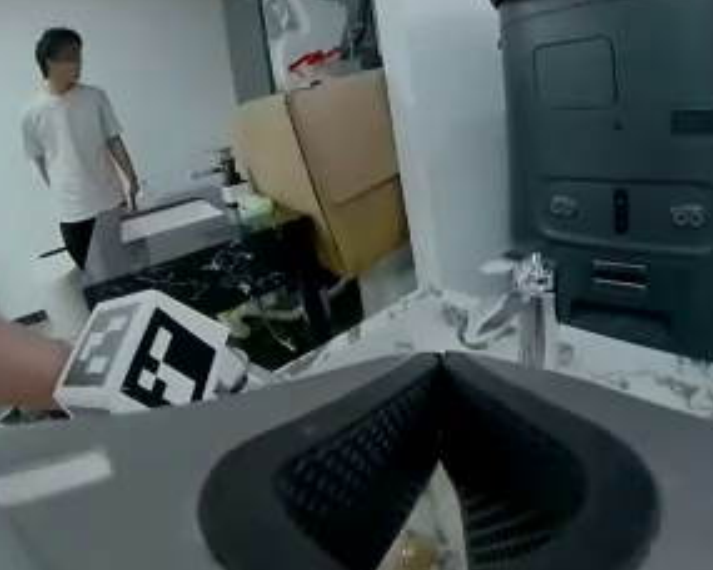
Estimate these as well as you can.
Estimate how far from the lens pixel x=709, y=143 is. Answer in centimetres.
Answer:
37.9 cm
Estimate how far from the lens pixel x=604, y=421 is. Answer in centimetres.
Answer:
7.0 cm
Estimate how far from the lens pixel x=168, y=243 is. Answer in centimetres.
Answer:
86.1 cm
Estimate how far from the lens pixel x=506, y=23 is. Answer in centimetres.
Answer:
56.3 cm
